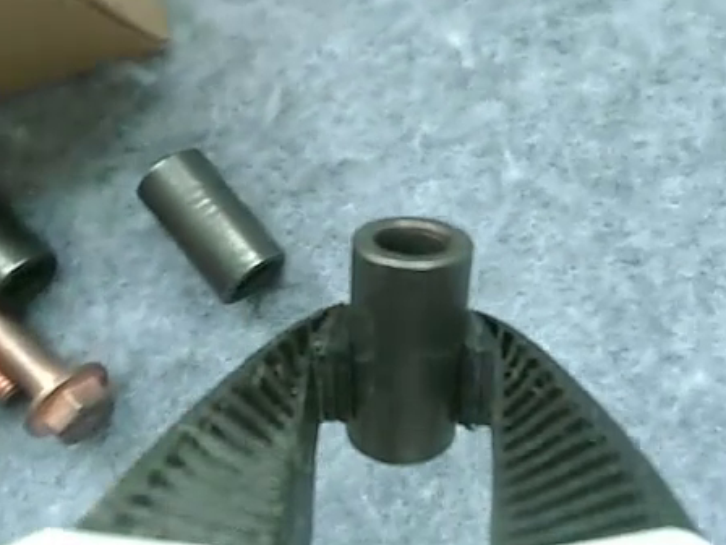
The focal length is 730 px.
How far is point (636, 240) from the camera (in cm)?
16.5
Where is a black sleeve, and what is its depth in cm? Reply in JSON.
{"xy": [409, 273], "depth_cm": 10.3}
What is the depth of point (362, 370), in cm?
11.2
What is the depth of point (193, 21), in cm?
18.4
